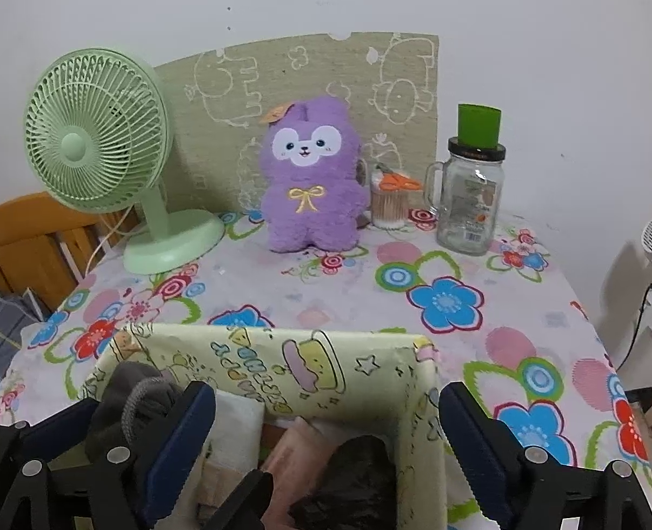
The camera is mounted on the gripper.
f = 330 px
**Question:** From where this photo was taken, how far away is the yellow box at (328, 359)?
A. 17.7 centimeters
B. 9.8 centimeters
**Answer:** A.

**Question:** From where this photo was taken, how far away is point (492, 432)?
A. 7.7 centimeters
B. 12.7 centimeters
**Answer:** A.

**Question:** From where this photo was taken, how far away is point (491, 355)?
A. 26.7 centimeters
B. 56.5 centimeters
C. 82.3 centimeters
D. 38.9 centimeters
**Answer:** A.

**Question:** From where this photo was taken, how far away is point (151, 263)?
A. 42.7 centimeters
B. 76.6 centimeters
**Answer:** A.

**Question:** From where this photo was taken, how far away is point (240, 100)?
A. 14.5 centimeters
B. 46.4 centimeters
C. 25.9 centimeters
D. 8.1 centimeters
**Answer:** B.

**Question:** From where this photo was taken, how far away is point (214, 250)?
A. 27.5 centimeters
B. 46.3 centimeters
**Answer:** B.

